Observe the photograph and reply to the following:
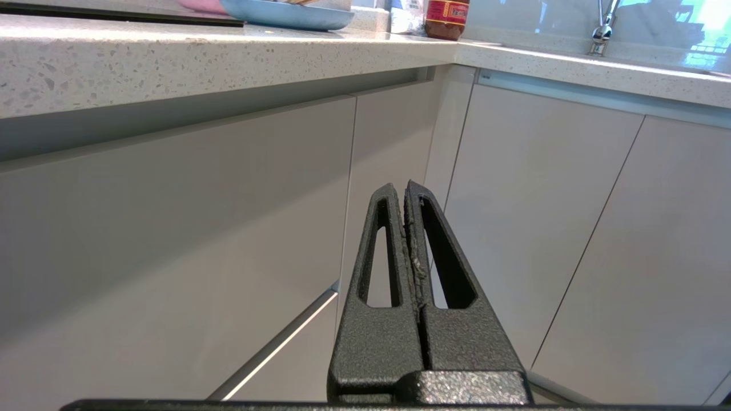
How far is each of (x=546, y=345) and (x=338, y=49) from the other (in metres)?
0.87

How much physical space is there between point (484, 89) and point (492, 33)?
63.0cm

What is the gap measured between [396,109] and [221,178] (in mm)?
375

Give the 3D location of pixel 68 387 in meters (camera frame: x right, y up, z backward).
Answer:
(-0.240, -0.144, -0.302)

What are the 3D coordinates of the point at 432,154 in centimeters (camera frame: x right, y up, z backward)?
(16.3, 13.2, -87.7)

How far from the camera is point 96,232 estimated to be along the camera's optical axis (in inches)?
11.04

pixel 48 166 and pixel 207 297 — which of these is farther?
pixel 207 297

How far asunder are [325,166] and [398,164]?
9.69 inches

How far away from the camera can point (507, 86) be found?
0.75 meters

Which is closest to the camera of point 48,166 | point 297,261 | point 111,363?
point 48,166

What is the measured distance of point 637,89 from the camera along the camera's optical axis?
0.63 meters

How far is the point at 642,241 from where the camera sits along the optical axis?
28.68 inches

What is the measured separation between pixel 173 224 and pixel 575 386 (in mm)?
1012

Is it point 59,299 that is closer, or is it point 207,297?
point 59,299

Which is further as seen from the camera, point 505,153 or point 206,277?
point 505,153

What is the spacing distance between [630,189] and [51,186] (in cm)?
85.6

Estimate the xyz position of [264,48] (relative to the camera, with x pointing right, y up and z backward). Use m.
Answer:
(-0.086, 0.142, -0.325)

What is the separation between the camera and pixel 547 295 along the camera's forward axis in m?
0.87

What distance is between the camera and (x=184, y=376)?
0.42 m

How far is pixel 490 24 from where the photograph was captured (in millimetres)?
1256

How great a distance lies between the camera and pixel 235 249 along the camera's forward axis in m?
0.42

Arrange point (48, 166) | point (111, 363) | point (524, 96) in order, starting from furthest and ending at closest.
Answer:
1. point (524, 96)
2. point (111, 363)
3. point (48, 166)

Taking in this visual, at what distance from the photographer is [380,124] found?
619mm
